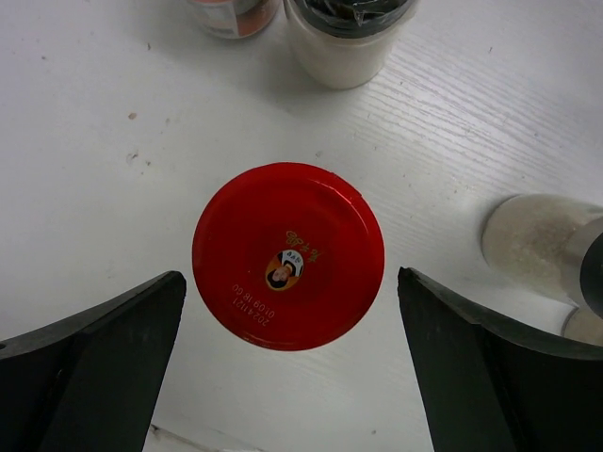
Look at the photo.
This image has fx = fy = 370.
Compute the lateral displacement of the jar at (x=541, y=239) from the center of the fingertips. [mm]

129 mm to the right, more or less.

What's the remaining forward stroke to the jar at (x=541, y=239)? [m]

About 0.037 m.

